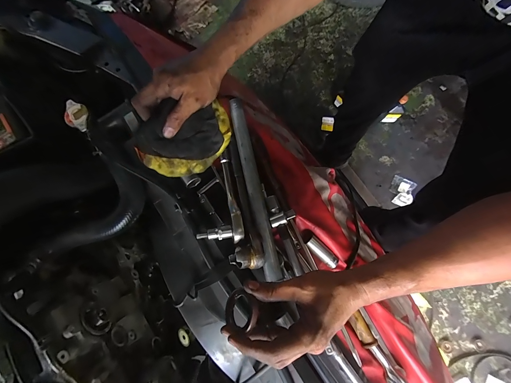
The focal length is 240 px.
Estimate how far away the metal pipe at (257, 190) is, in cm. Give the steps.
Edges: (231, 99), (274, 281)
Physical size: about 32.1 cm
Size in the image = sqrt((274 - 231)^2 + (281 - 99)^2) = 187 px
Depth = focal length * physical size / size in the image = 240 * 32.1 / 187 = 41.2 cm
